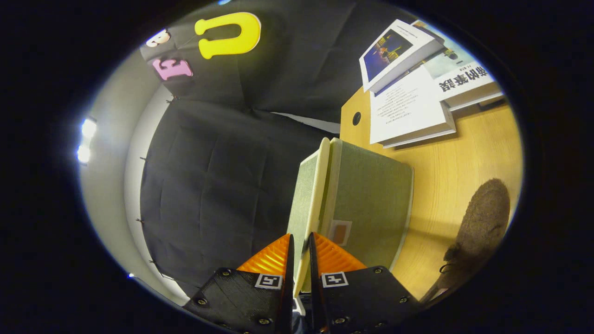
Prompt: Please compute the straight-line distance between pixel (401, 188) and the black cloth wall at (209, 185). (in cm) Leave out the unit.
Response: 98.3

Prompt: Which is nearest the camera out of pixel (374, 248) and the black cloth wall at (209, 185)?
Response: pixel (374, 248)

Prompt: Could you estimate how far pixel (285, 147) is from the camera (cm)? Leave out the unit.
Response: 92.7

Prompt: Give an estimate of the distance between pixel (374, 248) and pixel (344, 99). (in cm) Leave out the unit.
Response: 70.2

